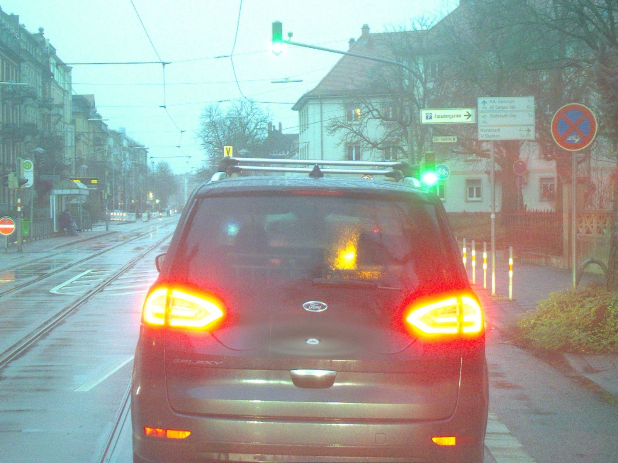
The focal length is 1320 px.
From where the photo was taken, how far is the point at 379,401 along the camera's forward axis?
610 cm

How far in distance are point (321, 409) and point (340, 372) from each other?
0.20 meters

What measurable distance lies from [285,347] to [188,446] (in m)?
0.64

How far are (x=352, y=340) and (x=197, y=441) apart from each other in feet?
2.80

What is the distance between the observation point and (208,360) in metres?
6.11

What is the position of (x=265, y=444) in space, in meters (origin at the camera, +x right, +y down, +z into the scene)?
(-0.20, 0.97, 6.06)

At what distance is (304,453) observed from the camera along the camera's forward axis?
607 centimetres

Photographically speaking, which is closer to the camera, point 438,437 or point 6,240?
point 438,437

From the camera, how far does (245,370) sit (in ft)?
20.2

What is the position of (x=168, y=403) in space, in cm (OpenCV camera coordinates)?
(-65, 79, 611)

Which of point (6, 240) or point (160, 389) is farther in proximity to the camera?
point (6, 240)

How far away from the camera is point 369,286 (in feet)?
20.2

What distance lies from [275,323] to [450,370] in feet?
2.74

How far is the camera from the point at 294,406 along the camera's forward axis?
609cm

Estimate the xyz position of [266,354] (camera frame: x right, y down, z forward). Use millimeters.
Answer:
(-191, 555, 5989)

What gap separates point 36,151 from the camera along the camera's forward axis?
46.8m

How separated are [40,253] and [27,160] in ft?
10.9

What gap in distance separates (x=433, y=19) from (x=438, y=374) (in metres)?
29.7

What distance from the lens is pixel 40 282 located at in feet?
154

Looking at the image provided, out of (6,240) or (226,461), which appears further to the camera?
(6,240)

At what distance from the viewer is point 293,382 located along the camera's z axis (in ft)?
20.1
